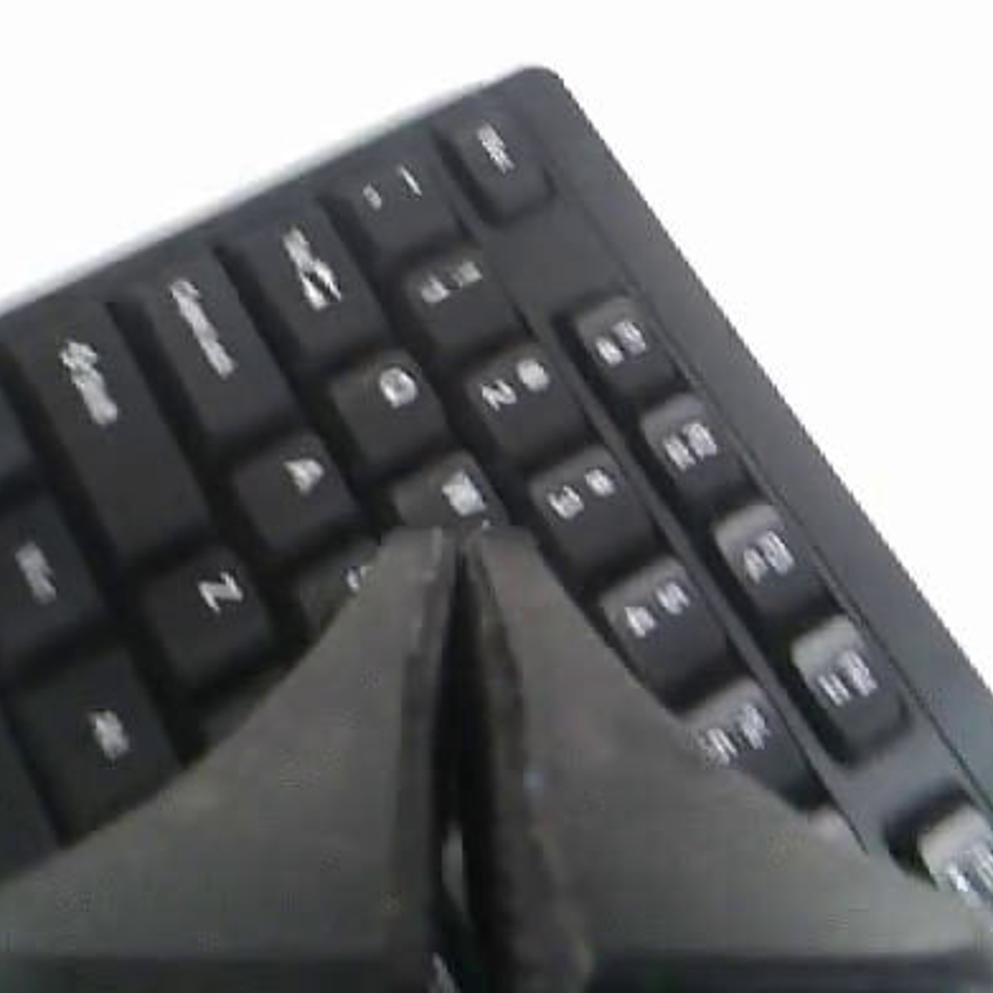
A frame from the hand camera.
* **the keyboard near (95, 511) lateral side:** left
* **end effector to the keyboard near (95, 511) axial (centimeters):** 6
